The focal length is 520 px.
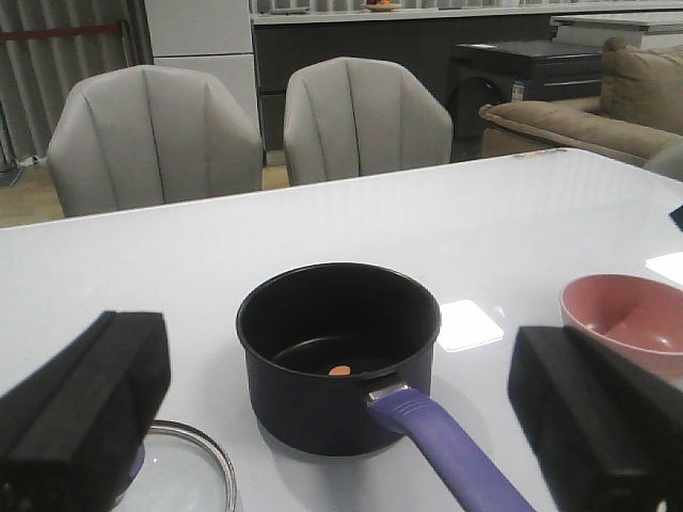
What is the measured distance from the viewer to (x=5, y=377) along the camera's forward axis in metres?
0.502

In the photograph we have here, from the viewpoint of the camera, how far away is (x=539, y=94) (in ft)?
6.443

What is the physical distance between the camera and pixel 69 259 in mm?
716

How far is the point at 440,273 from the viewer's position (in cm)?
66.6

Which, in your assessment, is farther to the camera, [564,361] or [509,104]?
[509,104]

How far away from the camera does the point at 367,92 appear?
56.18 inches

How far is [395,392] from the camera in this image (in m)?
0.363

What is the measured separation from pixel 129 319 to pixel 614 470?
3.43 inches

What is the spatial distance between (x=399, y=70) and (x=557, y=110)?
594 millimetres

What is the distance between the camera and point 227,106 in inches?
51.06

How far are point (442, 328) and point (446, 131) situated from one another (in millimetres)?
933

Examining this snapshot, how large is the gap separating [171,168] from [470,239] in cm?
85.8

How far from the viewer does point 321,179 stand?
138.7 cm

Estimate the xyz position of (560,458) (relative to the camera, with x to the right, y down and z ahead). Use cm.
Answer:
(3.5, 3.7, 8.6)

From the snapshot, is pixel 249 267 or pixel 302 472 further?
pixel 249 267

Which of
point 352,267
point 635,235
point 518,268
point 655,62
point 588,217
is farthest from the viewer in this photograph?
point 655,62

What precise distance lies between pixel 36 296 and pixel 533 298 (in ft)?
1.929

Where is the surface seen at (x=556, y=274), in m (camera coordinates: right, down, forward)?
(0.269, 0.053, 0.661)

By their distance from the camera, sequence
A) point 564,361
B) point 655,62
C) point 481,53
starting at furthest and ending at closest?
point 481,53 → point 655,62 → point 564,361

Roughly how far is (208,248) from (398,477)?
45.0 cm

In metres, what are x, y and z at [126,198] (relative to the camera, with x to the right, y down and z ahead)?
(-0.528, -0.081, 1.286)

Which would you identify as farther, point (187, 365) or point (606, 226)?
point (606, 226)

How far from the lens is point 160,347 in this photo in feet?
0.341
